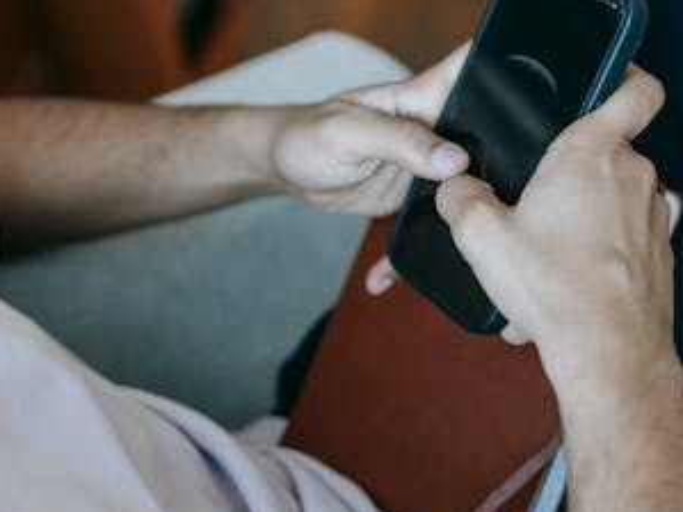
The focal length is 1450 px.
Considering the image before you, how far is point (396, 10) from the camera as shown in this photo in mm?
2325

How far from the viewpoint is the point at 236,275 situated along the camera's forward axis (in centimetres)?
113

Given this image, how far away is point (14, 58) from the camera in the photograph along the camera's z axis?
6.72ft

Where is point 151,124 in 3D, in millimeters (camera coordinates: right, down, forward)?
(-146, -101, 1113)

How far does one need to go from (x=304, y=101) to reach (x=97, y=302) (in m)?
0.24

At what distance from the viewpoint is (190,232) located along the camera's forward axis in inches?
45.0

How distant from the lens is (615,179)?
80 cm

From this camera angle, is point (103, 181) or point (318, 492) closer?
point (318, 492)

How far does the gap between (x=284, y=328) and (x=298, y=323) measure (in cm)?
1

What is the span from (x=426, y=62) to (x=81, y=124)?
44.2 inches

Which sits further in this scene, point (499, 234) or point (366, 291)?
point (366, 291)

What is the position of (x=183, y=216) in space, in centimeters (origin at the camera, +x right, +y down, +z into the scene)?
(-12, -3, 113)

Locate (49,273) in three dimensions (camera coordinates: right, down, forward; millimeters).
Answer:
(-229, 13, 1125)

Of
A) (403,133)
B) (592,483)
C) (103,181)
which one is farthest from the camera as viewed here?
(103,181)

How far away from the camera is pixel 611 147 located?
80cm

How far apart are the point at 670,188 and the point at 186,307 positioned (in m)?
0.38

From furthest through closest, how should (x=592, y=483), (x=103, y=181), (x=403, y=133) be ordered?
(x=103, y=181) → (x=403, y=133) → (x=592, y=483)

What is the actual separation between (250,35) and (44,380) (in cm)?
160

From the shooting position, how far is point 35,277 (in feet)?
3.69

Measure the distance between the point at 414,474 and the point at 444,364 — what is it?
2.9 inches

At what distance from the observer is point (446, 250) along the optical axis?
92 cm

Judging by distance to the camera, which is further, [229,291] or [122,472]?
[229,291]

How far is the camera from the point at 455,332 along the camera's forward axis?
0.95 meters
